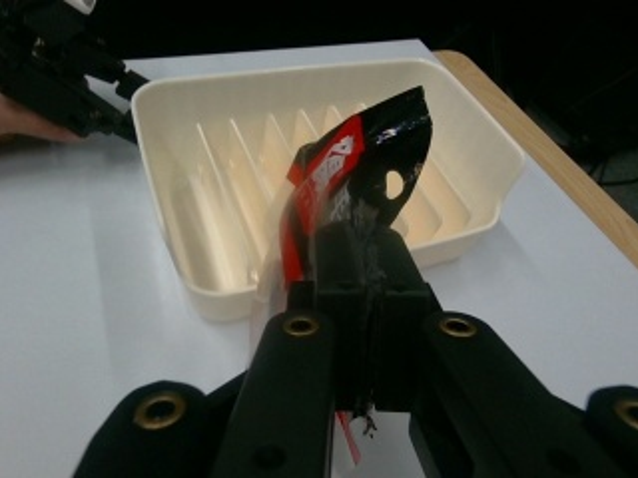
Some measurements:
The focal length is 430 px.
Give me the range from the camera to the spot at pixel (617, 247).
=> Its depth is about 15.4 in.
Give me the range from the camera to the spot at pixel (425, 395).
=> Its depth is about 2.9 in.
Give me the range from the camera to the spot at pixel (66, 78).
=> Its depth is about 11.7 in.
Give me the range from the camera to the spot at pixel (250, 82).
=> Its depth is about 11.8 in.
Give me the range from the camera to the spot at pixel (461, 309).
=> Its depth is about 12.6 in.
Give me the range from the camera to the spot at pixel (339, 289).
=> Its depth is about 3.2 in.
